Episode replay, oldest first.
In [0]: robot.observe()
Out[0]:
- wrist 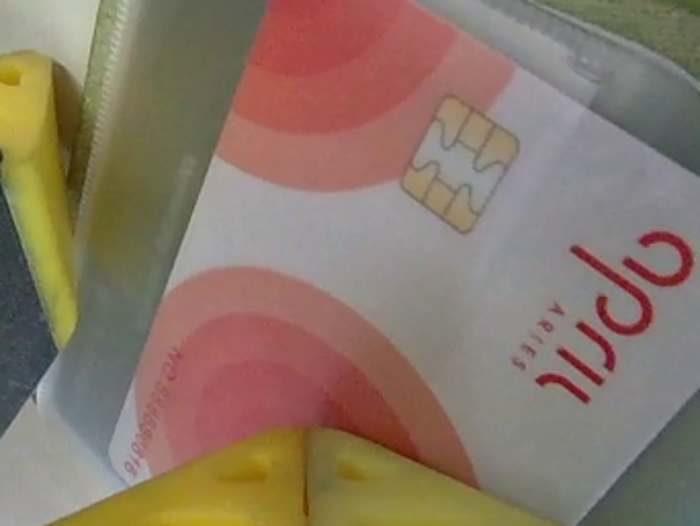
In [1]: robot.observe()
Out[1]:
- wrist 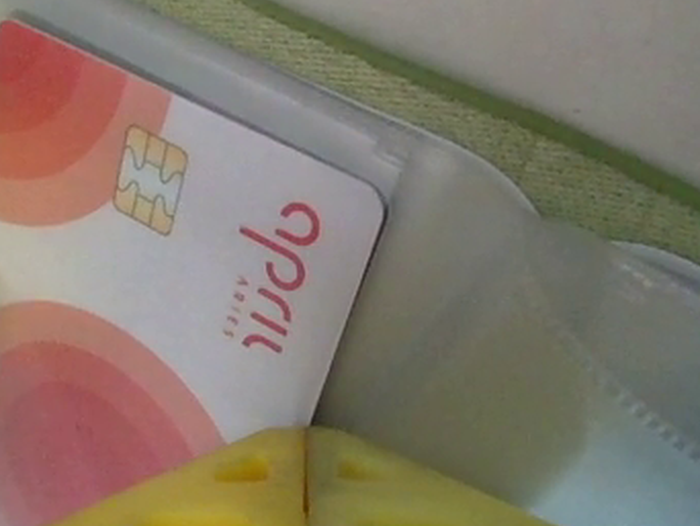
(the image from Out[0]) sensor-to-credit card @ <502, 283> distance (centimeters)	9
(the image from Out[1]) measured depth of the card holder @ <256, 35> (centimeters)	9
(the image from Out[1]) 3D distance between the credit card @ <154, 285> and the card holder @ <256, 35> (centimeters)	3
